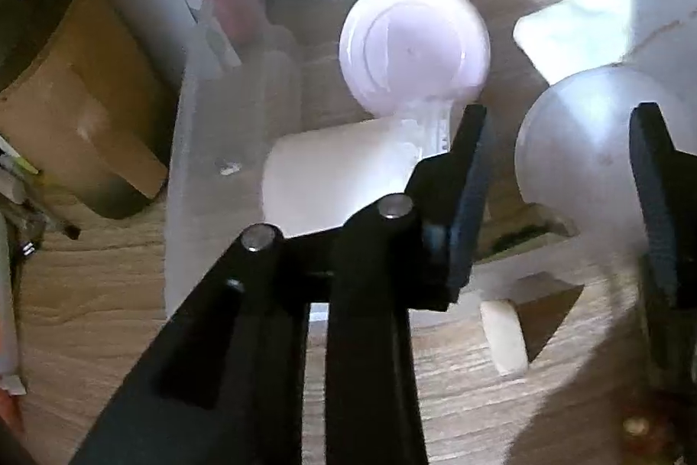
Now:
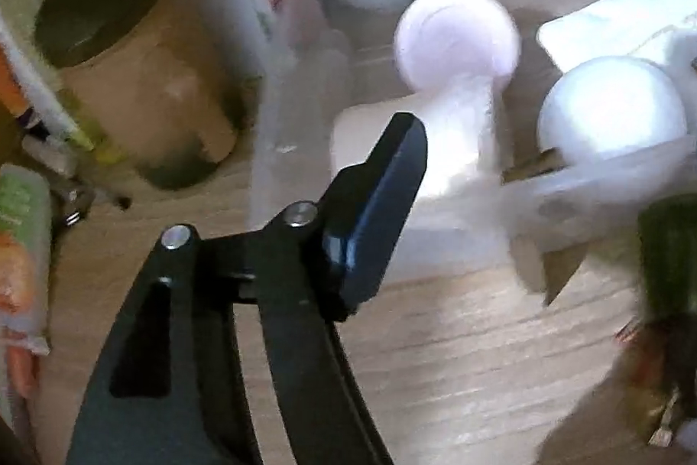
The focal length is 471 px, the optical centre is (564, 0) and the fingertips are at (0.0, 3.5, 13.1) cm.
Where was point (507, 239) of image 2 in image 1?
[480, 285]
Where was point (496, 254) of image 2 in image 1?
[468, 303]
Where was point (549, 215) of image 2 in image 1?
[530, 256]
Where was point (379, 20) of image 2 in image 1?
[331, 9]
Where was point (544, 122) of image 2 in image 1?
[523, 148]
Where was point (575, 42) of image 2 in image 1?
[559, 41]
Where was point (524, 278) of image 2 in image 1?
[502, 331]
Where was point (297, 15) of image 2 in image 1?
[231, 13]
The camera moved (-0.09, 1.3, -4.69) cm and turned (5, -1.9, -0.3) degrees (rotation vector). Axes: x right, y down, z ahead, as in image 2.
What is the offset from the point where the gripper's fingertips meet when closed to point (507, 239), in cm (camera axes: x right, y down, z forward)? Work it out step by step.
In image 1: (480, 285)
Lens distortion: too large to triangulate
Depth by eye ~ 16.6 cm
Right of the camera ~ -2.2 cm
Down from the camera ~ 9.3 cm
From the fingertips = (right, down, depth) - fingertips = (-2.2, 9.3, 16.6) - (0.0, 3.5, 13.1) = (-2.2, 5.8, 3.5) cm
Between the fingers? no
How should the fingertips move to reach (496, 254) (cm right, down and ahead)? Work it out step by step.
In image 1: (468, 303)
Lens distortion: too large to triangulate
Depth by eye ~ 17.5 cm
Right of the camera ~ -2.8 cm
Down from the camera ~ 10.6 cm
From the fingertips = (right, down, depth) - fingertips = (-2.8, 10.6, 17.5) - (0.0, 3.5, 13.1) = (-2.8, 7.1, 4.4) cm
Between the fingers? no
